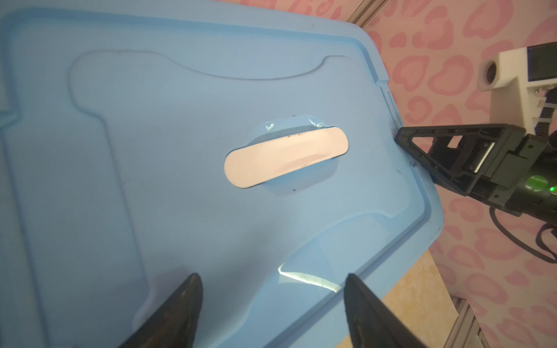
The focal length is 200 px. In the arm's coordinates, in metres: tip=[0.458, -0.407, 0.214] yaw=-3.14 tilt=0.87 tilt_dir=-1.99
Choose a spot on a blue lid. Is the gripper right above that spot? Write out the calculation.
Blue lid: at (144, 87)
Going straight down, the gripper lands at: (251, 278)
Error right in the picture ≈ -0.069 m
Error up in the picture ≈ 0.097 m
Picture right, in the arm's axes = (cos(yaw), sin(yaw)) = (cos(-3.14), sin(-3.14)) = (-1.000, -0.002)
Picture up, in the arm's axes = (-sin(yaw), cos(yaw)) = (0.002, -1.000)
Move = error right · picture right + error up · picture up = -0.069 · (-1.000, -0.002) + 0.097 · (0.002, -1.000) = (0.069, -0.097) m
Goal = tip + move = (0.458, -0.407) + (0.069, -0.097) = (0.527, -0.504) m
Distance to move = √(0.069² + (-0.097)²) = 0.119 m
Lined up (within 0.02 m)? 0.119 ≥ 0.02, so no
